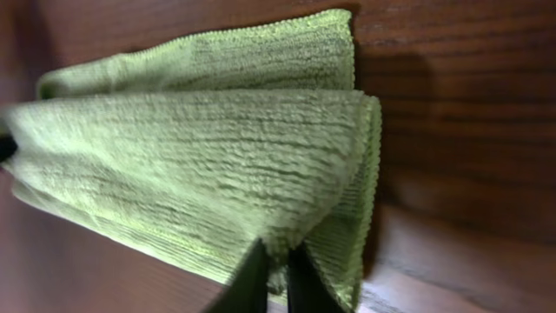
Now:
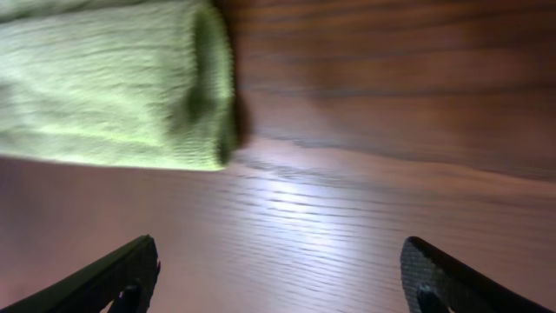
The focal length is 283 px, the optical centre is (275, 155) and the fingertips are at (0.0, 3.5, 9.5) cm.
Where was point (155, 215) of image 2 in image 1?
out of view
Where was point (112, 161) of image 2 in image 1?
[188, 267]
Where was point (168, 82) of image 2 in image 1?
[314, 200]
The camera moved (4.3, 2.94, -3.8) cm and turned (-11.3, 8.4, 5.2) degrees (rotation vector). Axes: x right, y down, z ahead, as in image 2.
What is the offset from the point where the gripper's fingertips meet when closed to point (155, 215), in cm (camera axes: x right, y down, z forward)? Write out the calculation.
Same point in image 1: out of view, so can't triangulate
Depth by eye ≈ 21.2 cm
Right of the camera = (x - centre x) · depth / focal length = (155 - 275) · 21.2 / 283 = -9.0 cm
Down from the camera = (y - centre y) · depth / focal length = (215 - 155) · 21.2 / 283 = 4.5 cm
Offset = (right, down, depth) - fingertips = (-9.0, 4.5, 21.2) - (0.0, 3.5, 9.5) = (-9.0, 1.0, 11.7) cm
Is that point where the fingertips would close? no
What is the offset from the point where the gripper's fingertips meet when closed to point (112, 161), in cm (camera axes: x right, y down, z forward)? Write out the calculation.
Same point in image 1: (188, 267)
Lens distortion: small
Corrected for the turn = (188, 267) rotated by (11.3, -8.4, -5.2) degrees = (155, 220)
Disparity in y = 220 - 161 = 59 px
Pixels from centre = 220 - 155 = 65 px
Depth = (focal length · move down - pixels from centre · move ahead) / disparity = (283 · 2.94 - 65 · (-3.8)) / 59 = (832.02 - (-247)) / 59 = 1079.02 / 59 = 18.3 cm
Right of the camera = (x - centre x) · depth / focal length = (112 - 275) · 18.3 / 283 = -10.5 cm
Down from the camera = (y - centre y) · depth / focal length = (161 - 155) · 18.3 / 283 = 0.4 cm
Offset = (right, down, depth) - fingertips = (-10.5, 0.4, 18.3) - (0.0, 3.5, 9.5) = (-10.5, -3.1, 8.8) cm
Is that point where the fingertips would close? no
